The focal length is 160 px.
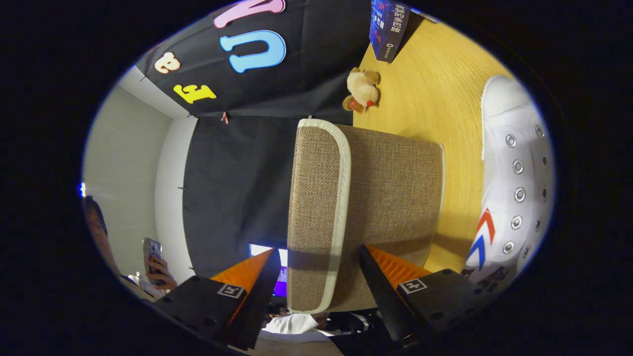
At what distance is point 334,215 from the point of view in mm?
130

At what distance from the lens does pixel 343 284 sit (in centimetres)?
14.1

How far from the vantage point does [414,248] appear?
0.152 metres

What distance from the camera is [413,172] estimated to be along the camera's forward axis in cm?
14.6

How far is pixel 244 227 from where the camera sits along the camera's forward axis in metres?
1.055

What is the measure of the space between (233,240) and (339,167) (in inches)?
49.13

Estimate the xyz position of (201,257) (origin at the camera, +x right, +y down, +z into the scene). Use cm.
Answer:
(-106.0, 74.8, 99.9)

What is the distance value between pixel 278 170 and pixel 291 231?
100.7 cm

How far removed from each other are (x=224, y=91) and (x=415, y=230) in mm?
1312

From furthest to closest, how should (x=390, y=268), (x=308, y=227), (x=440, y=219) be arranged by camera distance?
(x=440, y=219), (x=308, y=227), (x=390, y=268)

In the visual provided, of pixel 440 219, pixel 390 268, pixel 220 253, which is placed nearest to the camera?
pixel 390 268

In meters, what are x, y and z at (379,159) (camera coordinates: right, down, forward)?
(0.053, -0.026, 0.139)

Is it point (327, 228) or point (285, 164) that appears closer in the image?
point (327, 228)

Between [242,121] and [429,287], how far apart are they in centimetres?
144.4

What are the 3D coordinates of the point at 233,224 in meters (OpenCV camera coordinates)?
(-0.658, 0.347, 1.056)

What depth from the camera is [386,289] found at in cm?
7.2

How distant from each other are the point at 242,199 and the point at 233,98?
881 mm

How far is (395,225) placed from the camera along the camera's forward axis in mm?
146

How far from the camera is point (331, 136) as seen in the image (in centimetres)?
12.7

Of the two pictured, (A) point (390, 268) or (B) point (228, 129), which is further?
(B) point (228, 129)

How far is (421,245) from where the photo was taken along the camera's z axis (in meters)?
0.154

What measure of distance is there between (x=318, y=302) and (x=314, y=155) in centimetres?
17.8

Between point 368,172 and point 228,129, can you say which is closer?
point 368,172
